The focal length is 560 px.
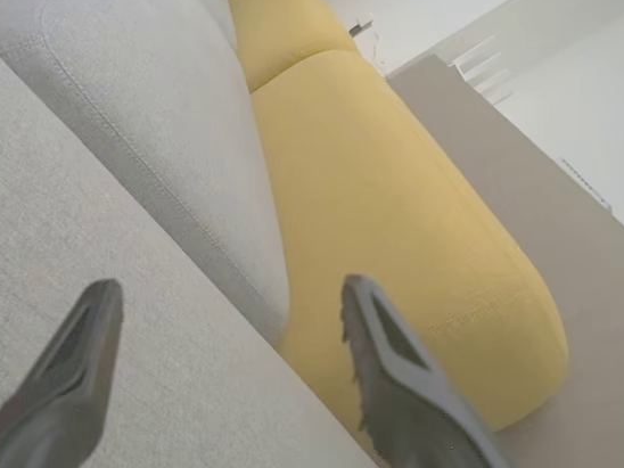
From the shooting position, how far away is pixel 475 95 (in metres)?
1.701

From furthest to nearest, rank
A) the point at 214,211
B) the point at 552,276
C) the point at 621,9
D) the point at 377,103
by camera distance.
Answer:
the point at 621,9 > the point at 377,103 > the point at 552,276 > the point at 214,211

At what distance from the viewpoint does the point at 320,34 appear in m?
1.761

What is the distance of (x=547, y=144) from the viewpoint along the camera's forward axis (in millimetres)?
1815

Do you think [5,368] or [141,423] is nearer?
[5,368]

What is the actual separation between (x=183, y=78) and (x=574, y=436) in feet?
2.689

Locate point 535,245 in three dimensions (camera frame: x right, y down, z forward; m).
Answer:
(0.452, 0.024, 1.212)

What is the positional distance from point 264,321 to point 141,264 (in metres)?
0.423

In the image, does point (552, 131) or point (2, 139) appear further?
point (552, 131)

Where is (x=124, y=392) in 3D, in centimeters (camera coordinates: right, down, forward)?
(-10.0, 8.5, 28.5)

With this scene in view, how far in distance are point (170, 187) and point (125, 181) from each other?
56 mm

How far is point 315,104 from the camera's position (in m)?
1.427

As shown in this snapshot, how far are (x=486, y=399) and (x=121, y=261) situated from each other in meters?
0.679

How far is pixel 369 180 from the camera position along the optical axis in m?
1.091

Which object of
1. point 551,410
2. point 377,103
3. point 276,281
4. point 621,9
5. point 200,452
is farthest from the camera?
point 621,9

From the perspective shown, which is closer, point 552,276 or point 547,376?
point 547,376

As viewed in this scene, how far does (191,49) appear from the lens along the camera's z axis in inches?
38.38

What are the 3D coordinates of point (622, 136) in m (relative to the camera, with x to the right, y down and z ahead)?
(0.864, -0.275, 1.695)

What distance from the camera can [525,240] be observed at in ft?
4.039

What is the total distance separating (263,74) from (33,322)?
1.595 metres

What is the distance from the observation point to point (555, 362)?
2.899 ft

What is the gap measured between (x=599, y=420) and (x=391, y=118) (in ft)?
2.278

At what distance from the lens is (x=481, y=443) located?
0.236 feet
